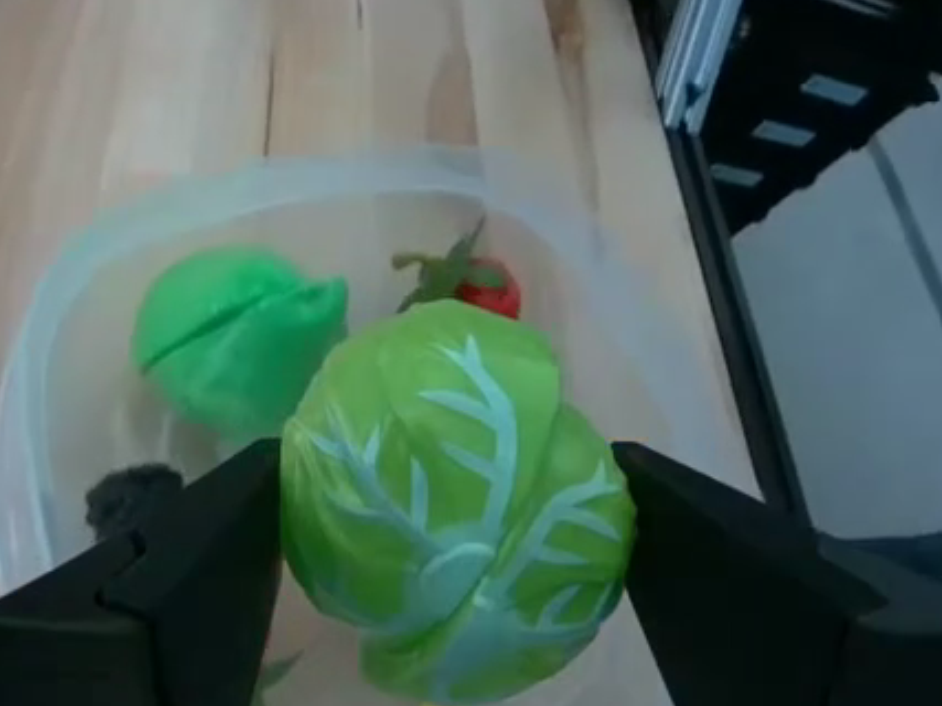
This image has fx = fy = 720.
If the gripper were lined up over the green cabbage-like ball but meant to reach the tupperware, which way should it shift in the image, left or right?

left

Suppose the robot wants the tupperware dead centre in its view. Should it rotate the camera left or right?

left

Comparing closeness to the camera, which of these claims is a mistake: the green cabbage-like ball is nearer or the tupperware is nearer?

the tupperware is nearer

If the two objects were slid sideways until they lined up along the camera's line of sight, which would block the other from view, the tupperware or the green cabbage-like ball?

the green cabbage-like ball

